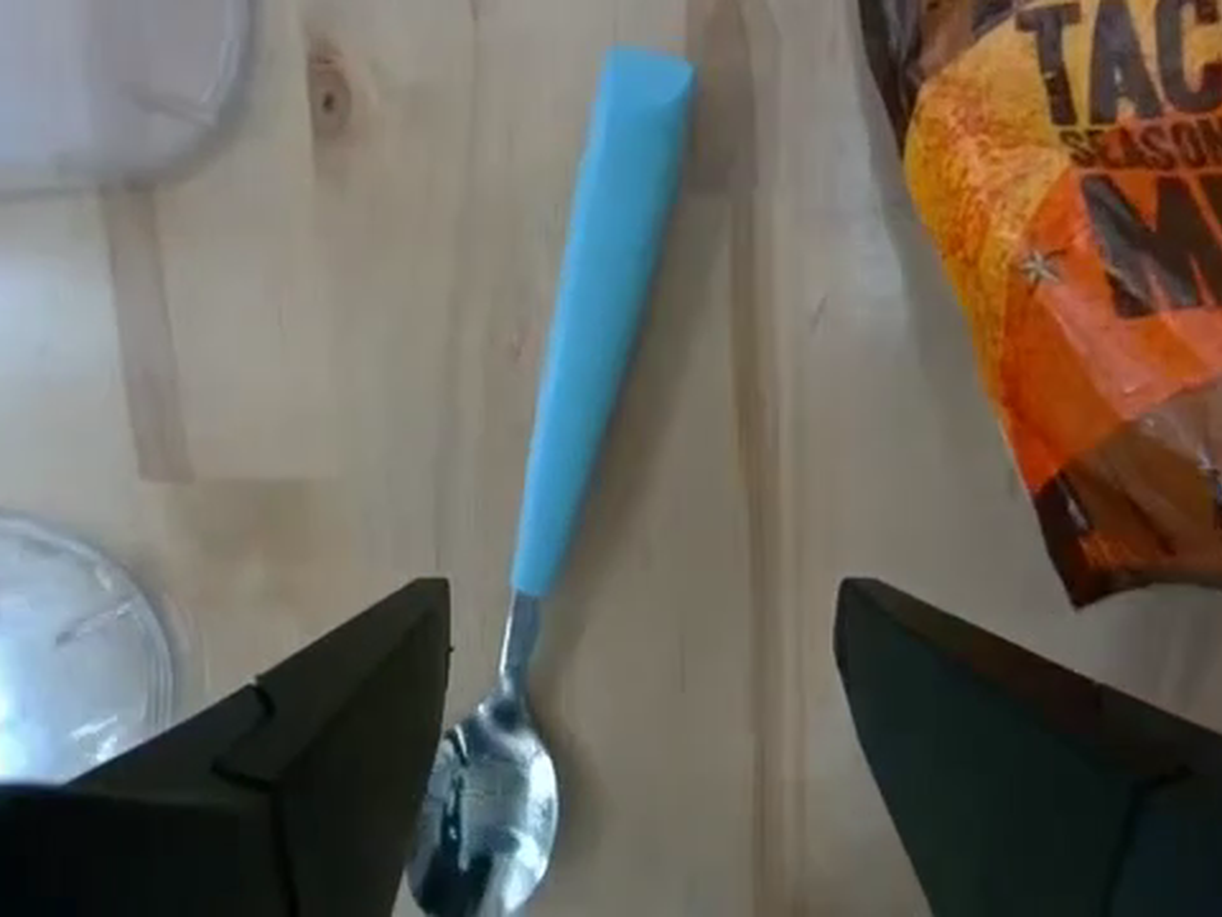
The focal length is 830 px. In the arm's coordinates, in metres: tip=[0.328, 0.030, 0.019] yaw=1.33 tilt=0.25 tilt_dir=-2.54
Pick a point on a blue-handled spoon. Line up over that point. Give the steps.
Blue-handled spoon: at (579, 434)
Where the gripper would land: (670, 537)
Offset right in the image ≈ -0.015 m
Offset up in the image ≈ 0.019 m
Image right, in the arm's axes = (cos(yaw), sin(yaw)) = (cos(1.33), sin(1.33)) = (0.238, 0.971)
Image up, in the arm's axes = (-sin(yaw), cos(yaw)) = (-0.971, 0.238)
Move = offset right × image right + offset up × image up = -0.015 × (0.238, 0.971) + 0.019 × (-0.971, 0.238) = (-0.022, -0.010) m
Target = tip + move = (0.328, 0.030) + (-0.022, -0.010) = (0.306, 0.020) m
Length of the move = √((-0.022)² + (-0.010)²) = 0.024 m
Already lined up (within 0.02 m)? 0.024 ≥ 0.02, so no
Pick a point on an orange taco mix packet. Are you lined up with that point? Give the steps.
Orange taco mix packet: at (1151, 281)
Where the gripper would land: (670, 537)
Offset right in the image ≈ 0.062 m
Offset up in the image ≈ 0.043 m
Image right, in the arm's axes = (cos(yaw), sin(yaw)) = (cos(1.33), sin(1.33)) = (0.238, 0.971)
Image up, in the arm's axes = (-sin(yaw), cos(yaw)) = (-0.971, 0.238)
Move = offset right × image right + offset up × image up = 0.062 × (0.238, 0.971) + 0.043 × (-0.971, 0.238) = (-0.027, 0.070) m
Target = tip + move = (0.328, 0.030) + (-0.027, 0.070) = (0.301, 0.100) m
Length of the move = √((-0.027)² + 0.070²) = 0.075 m
Lined up (within 0.02 m)? 0.075 ≥ 0.02, so no
